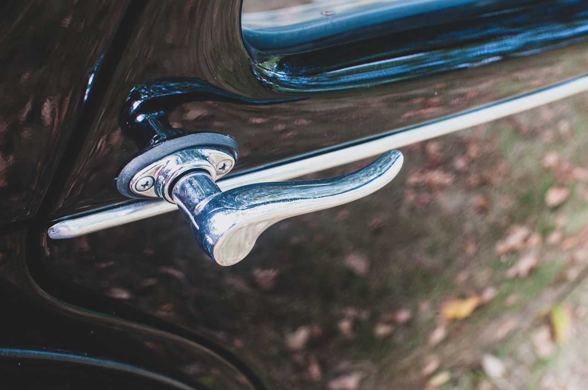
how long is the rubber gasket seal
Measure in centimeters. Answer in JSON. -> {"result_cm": 6.0}
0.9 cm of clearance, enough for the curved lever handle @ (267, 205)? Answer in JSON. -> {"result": false}
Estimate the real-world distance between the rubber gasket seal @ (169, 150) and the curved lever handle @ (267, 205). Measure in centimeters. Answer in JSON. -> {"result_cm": 5.8}
